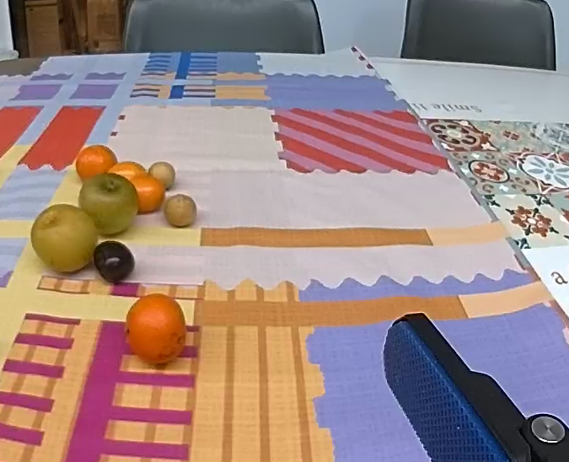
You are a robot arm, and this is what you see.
Who is nearer to the camera, the spot at pixel (523,328) or the spot at pixel (554,87)?
a: the spot at pixel (554,87)
b: the spot at pixel (523,328)
-> b: the spot at pixel (523,328)
Tell me which of the spot at pixel (249,436) and the spot at pixel (340,84) sits nearer to the lens.
a: the spot at pixel (249,436)
b: the spot at pixel (340,84)
-> a: the spot at pixel (249,436)
Need depth of the spot at pixel (297,387) from the camera.
a: 55 cm
b: 30 cm
c: 17 cm
-> b: 30 cm
Quick one: depth of the spot at pixel (544,359)?
a: 32 cm
b: 19 cm
-> a: 32 cm
Tell me how far into the scene the spot at pixel (530,336) sits, measured from the camera.
a: 59 cm
b: 34 cm
-> b: 34 cm
